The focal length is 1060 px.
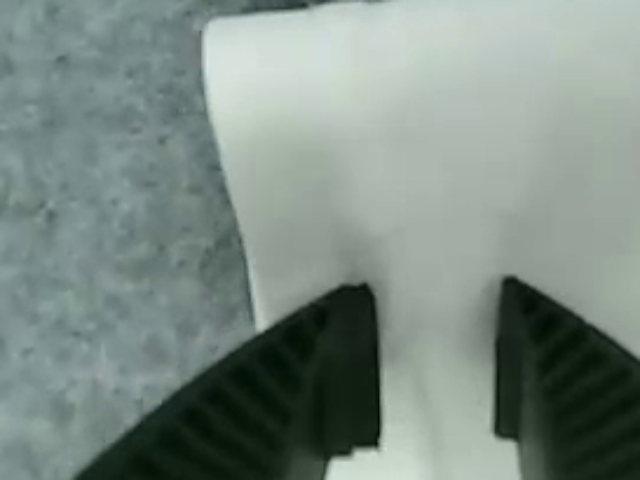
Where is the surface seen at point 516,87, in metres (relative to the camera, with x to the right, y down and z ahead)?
(0.022, -0.017, 0.118)

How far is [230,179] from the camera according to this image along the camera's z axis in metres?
0.13

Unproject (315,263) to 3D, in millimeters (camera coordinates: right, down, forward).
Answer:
(-1, 3, 127)

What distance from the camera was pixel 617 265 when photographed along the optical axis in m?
0.12

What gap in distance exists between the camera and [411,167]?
0.12 metres

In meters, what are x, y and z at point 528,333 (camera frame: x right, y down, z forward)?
(0.022, 0.010, 0.114)

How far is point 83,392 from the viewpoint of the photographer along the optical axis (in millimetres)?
139

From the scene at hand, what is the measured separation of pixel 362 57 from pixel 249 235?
0.084 ft

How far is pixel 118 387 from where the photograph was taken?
0.14m

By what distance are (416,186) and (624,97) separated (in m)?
0.03

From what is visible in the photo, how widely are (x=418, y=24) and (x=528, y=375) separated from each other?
0.04m

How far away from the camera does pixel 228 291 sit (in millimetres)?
134

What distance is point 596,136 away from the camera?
0.12 metres

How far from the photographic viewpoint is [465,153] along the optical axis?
4.75 inches

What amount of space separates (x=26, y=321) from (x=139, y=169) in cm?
2.4

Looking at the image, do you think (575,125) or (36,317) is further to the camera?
(36,317)

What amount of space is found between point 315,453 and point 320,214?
2.8 cm

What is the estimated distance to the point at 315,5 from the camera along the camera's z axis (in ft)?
0.41
